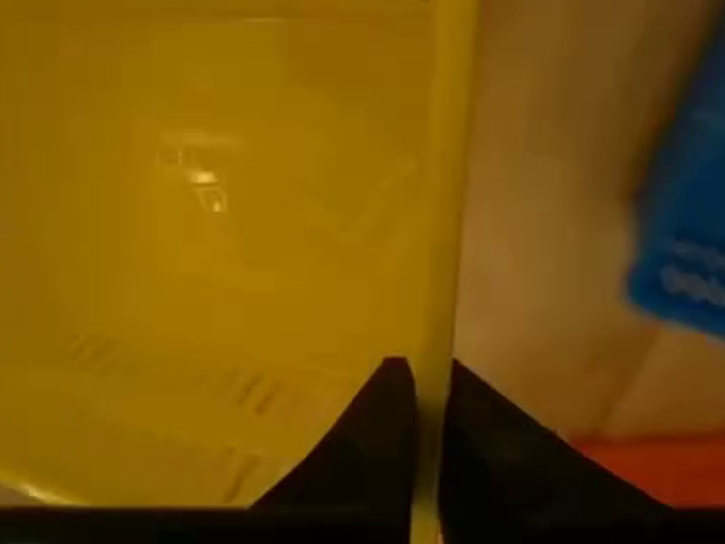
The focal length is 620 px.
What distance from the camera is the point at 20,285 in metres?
0.208

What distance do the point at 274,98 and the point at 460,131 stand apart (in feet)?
0.399

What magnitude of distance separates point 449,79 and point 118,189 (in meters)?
0.161

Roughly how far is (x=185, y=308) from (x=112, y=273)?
2.9 cm

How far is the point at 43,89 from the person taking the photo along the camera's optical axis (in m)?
0.199

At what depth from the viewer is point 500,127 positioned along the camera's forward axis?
0.203m

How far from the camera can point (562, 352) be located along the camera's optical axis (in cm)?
23.2

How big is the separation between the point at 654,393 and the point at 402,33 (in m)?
0.162

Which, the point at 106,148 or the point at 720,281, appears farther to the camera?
the point at 106,148

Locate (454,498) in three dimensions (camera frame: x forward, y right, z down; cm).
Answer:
(8.4, 1.3, 3.1)

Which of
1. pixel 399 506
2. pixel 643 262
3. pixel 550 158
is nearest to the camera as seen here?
pixel 399 506

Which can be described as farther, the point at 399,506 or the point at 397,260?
the point at 397,260

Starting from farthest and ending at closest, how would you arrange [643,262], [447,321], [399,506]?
[643,262]
[447,321]
[399,506]

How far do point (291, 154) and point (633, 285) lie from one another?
0.355 feet

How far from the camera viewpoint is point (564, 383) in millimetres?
237

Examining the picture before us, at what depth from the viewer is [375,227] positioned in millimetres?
195

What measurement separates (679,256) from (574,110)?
0.185ft

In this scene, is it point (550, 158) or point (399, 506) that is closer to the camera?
point (399, 506)

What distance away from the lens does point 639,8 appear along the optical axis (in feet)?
0.608

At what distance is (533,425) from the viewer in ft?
0.259

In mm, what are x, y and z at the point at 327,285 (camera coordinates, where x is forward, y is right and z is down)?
(203, -11, 4)

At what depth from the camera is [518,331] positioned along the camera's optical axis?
0.231 m

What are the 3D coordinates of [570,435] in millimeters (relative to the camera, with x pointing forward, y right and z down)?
(246, 83, 65)
